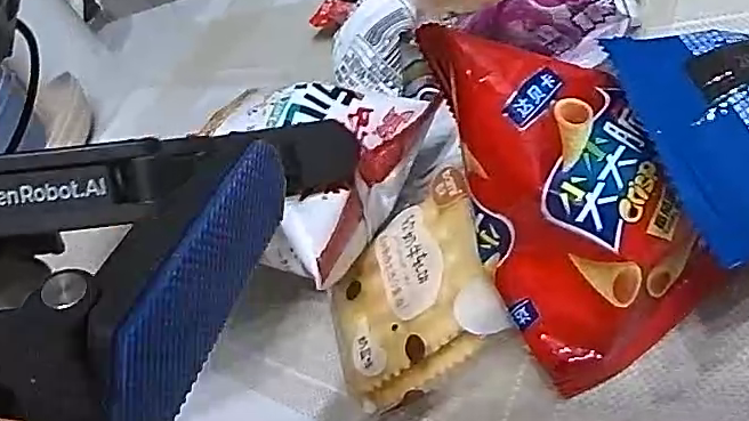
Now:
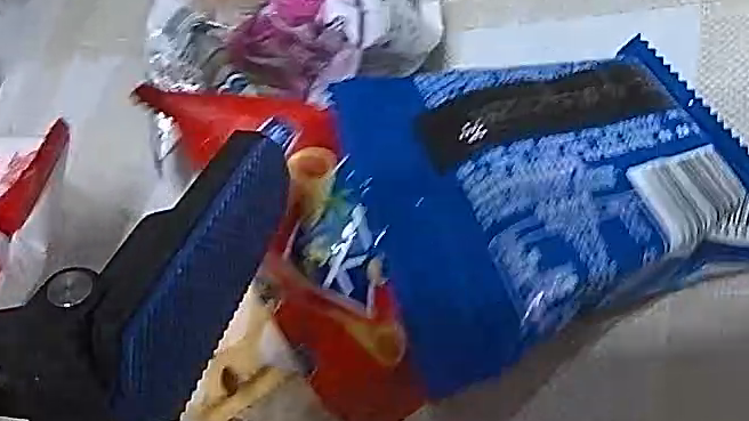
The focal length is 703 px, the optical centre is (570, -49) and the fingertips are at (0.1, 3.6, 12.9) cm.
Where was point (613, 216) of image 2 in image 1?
out of view
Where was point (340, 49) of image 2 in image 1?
[601, 23]
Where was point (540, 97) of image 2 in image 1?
out of view
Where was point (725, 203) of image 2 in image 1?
out of view
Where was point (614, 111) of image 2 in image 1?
out of view
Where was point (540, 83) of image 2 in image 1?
out of view
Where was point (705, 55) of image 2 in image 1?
out of view
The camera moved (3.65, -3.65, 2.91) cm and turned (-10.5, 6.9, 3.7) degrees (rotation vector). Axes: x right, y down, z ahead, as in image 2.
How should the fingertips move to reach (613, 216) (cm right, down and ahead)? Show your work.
In image 1: out of view, so can't triangulate
Estimated depth ≈ 11.6 cm
Right of the camera ≈ 0.8 cm
Down from the camera ≈ 4.6 cm
From the fingertips = (right, down, depth) - fingertips = (0.8, 4.6, 11.6) - (0.1, 3.6, 12.9) = (0.7, 1.0, -1.3) cm
Between the fingers? yes
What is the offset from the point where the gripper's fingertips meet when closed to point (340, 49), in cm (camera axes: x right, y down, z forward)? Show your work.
In image 1: (601, 23)
Lens distortion: small
With the camera's turn undone = (601, 23) rotated by (10.5, -6.9, -3.7) degrees = (516, -106)
Shift in x = 516 - 340 = 176 px
Pixels from centre = 516 - 570 = -54 px
Depth = (focal length · move right - pixels from centre · move ahead) / shift = (703 · 3.65 - (-54) · 2.91) / 176 = (2565.95 - (-157.14)) / 176 = 2723.09 / 176 = 15.5 cm
Right of the camera ≈ -5.3 cm
Down from the camera ≈ 2.3 cm
From the fingertips = (right, down, depth) - fingertips = (-5.3, 2.3, 15.5) - (0.1, 3.6, 12.9) = (-5.4, -1.3, 2.6) cm
Between the fingers? no
